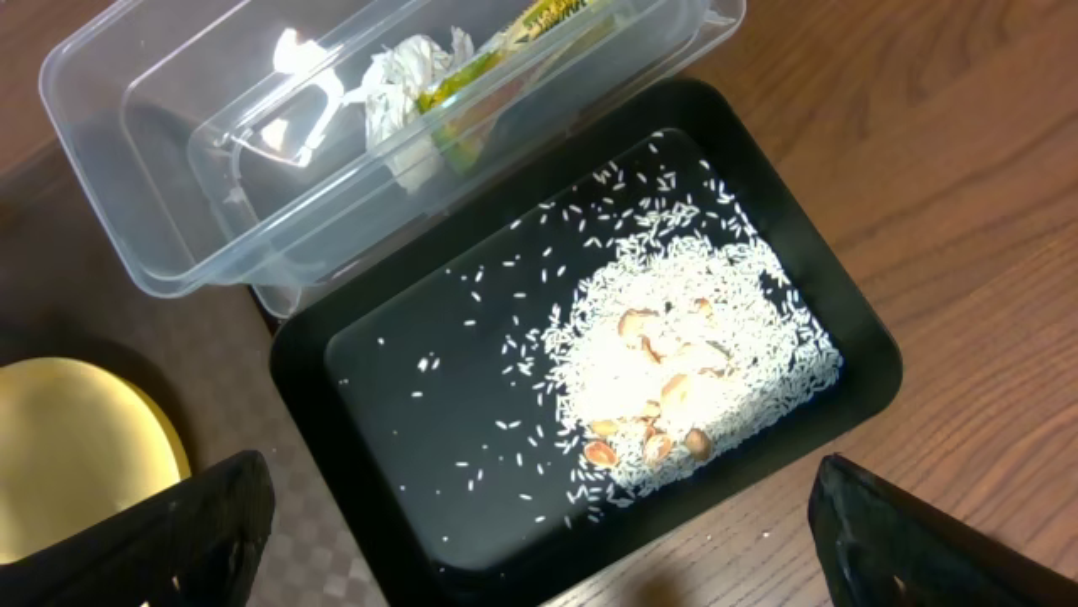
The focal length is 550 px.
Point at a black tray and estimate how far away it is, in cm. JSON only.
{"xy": [388, 439], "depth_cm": 31.3}
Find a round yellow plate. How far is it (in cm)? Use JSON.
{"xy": [91, 449], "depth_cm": 33.8}
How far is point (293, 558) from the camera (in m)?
0.319
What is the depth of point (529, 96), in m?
0.267
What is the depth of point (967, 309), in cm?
27.8
